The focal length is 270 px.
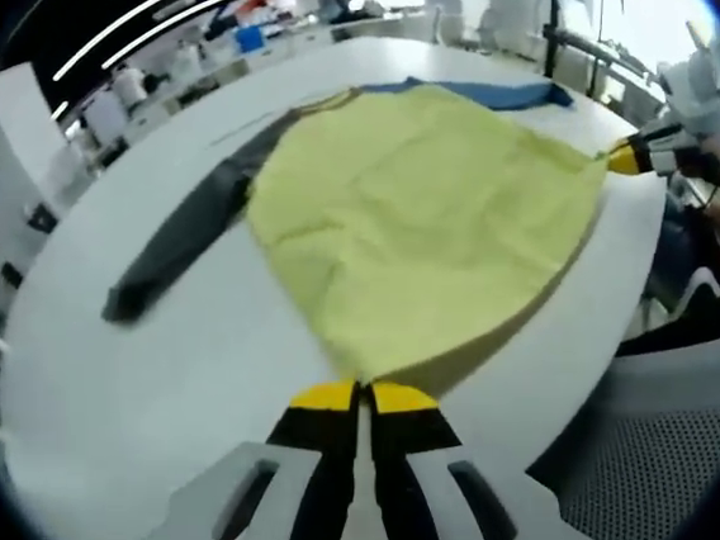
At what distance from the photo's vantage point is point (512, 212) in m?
0.20

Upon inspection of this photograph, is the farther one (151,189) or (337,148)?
(151,189)

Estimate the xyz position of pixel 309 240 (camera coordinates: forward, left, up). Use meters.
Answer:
(0.215, 0.041, 0.024)

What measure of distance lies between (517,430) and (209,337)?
0.22m

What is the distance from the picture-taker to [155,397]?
15.7 cm

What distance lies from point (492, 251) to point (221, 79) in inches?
188.60

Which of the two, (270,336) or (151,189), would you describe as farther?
(151,189)

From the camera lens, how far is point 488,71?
1.389 ft

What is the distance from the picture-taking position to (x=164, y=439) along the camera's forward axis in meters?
0.14

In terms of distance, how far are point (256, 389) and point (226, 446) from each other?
4.9cm

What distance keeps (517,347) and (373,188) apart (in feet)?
0.58

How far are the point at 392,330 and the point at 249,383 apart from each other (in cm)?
10.2

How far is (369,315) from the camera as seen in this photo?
0.16 meters

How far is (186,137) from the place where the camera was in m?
0.47

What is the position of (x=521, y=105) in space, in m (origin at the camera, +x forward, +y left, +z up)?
(0.312, -0.258, 0.260)

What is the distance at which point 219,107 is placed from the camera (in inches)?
21.35

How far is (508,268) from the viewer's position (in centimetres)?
16.9

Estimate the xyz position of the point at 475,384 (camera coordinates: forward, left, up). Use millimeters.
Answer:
(137, -68, -67)

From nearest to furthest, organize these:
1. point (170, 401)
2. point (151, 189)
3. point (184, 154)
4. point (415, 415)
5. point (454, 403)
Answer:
1. point (415, 415)
2. point (454, 403)
3. point (170, 401)
4. point (151, 189)
5. point (184, 154)

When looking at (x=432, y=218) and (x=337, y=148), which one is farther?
(x=337, y=148)

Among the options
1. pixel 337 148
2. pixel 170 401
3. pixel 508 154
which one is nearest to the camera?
pixel 170 401

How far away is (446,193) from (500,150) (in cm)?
10.3

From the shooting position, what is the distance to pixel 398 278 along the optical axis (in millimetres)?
175
